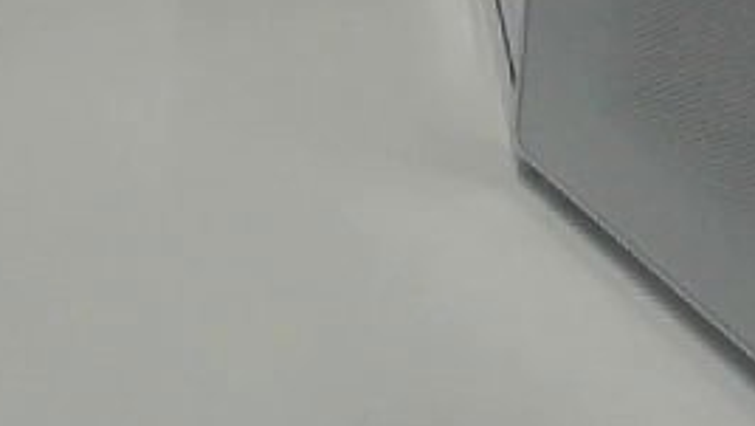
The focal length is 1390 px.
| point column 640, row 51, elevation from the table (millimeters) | 86 |
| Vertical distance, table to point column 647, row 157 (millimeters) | 52 |
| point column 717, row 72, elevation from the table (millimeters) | 98 |
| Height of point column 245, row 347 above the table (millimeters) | 0 |
